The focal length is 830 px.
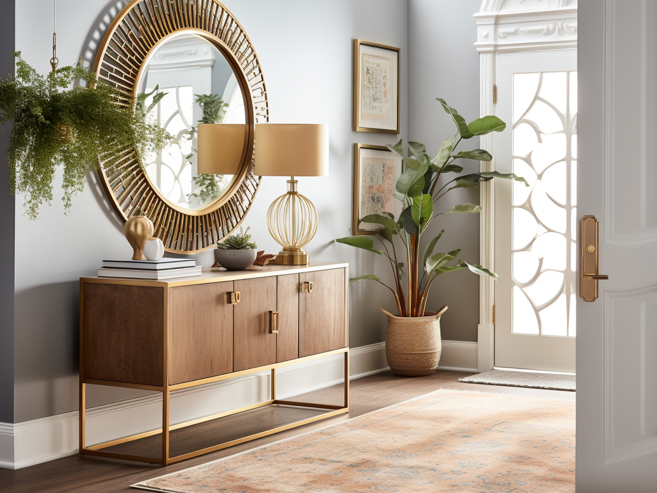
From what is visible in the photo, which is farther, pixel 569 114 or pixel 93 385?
pixel 569 114

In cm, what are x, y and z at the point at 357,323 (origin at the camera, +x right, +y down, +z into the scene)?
(20, 52, 558)

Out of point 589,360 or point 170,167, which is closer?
point 589,360

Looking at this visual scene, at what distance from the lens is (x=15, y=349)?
3.33 metres

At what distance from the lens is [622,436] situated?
257cm

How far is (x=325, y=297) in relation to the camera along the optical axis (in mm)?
4328

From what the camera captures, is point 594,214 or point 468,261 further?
point 468,261

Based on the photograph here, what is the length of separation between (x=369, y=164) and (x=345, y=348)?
1.64 metres

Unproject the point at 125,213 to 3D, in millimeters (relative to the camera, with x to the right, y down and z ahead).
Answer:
(-922, -148, 3748)

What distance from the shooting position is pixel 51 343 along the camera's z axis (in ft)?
11.4

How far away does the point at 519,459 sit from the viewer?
3.43 m

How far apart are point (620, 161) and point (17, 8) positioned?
2374 mm

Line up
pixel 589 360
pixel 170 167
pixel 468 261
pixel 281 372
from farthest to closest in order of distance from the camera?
pixel 468 261
pixel 281 372
pixel 170 167
pixel 589 360

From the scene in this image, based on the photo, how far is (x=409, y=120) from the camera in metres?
6.08

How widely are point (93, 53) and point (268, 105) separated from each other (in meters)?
1.26

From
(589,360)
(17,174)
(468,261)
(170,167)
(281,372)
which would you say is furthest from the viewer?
(468,261)

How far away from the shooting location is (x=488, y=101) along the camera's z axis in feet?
18.7

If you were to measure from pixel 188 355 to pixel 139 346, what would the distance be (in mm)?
205

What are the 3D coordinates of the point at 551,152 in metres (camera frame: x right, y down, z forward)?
(1.49, -0.63, 5.53)

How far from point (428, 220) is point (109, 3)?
248 cm

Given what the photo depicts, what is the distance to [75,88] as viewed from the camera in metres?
3.29

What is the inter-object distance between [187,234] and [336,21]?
6.65 feet

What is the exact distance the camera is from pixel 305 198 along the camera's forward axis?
450 cm
